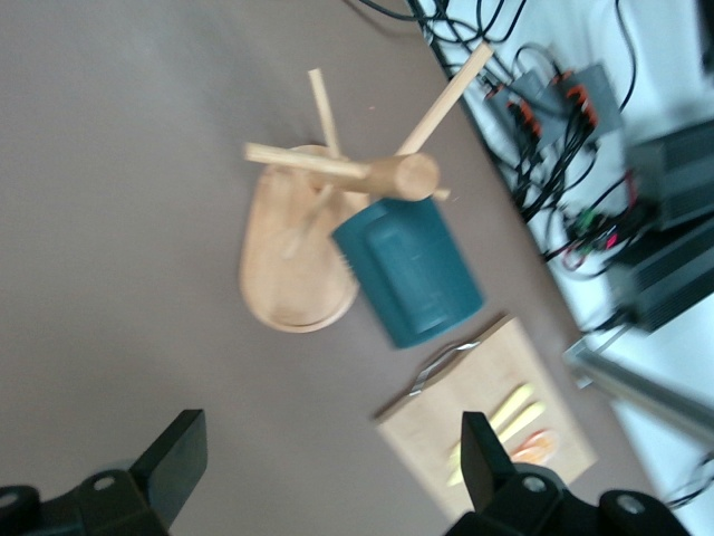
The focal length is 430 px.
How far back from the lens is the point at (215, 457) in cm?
Approximately 53.4 centimeters.

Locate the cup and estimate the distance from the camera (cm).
(407, 271), 26.7 centimeters

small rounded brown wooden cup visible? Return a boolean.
False

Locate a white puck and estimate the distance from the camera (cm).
I can't tell, because I don't see any white puck.

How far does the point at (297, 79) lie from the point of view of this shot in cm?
Its depth is about 46.8 centimeters.

